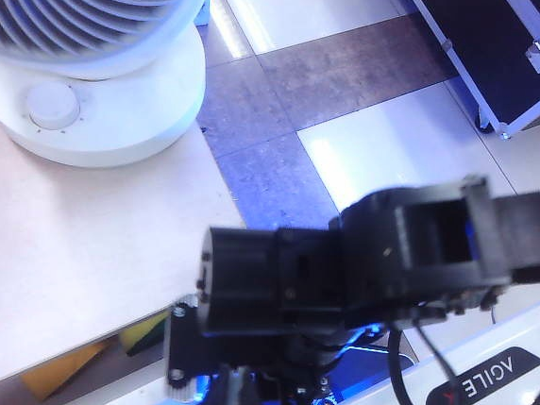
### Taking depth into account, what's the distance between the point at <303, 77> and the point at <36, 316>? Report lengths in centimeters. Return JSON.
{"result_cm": 123.2}

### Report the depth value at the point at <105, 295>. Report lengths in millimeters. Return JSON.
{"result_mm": 375}

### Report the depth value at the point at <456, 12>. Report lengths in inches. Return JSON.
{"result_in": 54.7}

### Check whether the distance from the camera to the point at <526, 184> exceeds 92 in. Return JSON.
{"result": false}

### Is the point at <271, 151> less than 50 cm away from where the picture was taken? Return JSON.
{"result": false}

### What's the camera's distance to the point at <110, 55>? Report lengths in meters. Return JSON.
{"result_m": 0.278}

